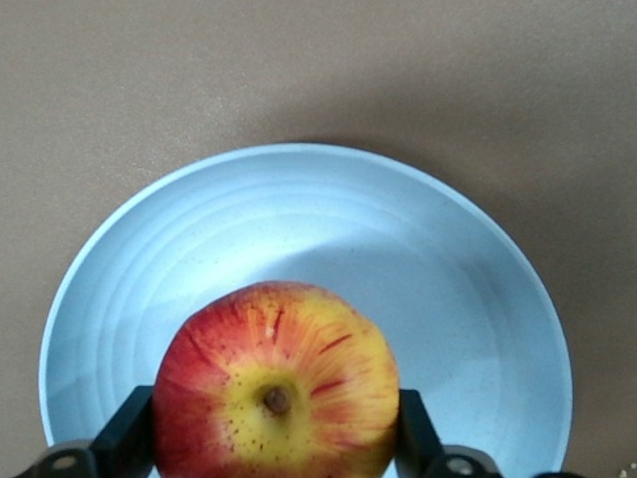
Where along the depth axis is the spot at [116, 437], counting from the camera?
Depth: 125 millimeters.

From the camera, how far is the spot at [281, 54]?
190 millimeters.

What distance separates the spot at [89, 3] from the camera?
About 189 millimeters.

how far away is the spot at [118, 444] from the camera in this shot
The spot at [118, 444] sits about 124 millimeters away.

Depth estimate for the spot at [544, 86], please.
It's about 190 millimeters away.

Calculate the distance from the spot at [118, 444] to the spot at [47, 343].
approx 81 millimeters

Estimate the distance that separates the spot at [29, 135] and the spot at [116, 437].
134 millimeters or so.

What is the direct line distance between the spot at [89, 3] and the spot at [544, 86]?
Roughly 174 millimeters.

